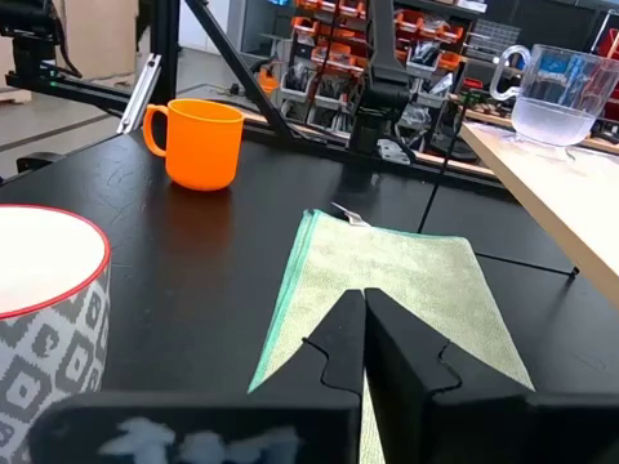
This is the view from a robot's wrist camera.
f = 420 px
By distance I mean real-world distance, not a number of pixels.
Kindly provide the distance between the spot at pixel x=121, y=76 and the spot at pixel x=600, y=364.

Roughly 409.4cm

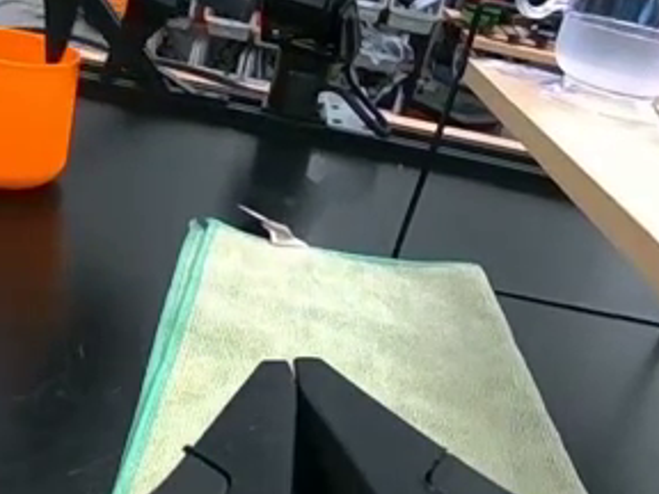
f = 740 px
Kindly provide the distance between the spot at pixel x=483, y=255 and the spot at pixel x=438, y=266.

Roughly 8.0cm

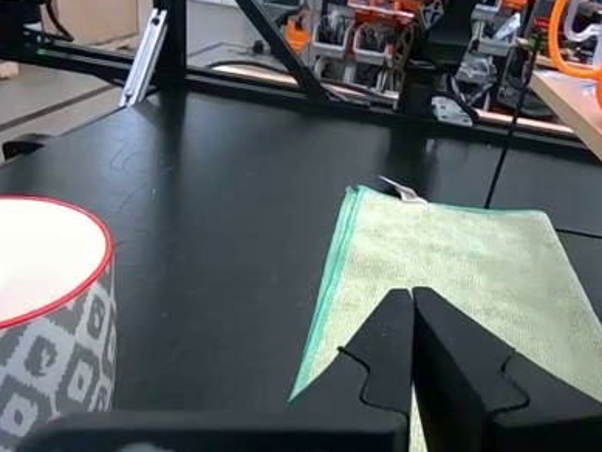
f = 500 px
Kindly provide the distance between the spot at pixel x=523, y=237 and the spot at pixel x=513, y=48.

Roughly 199.6cm

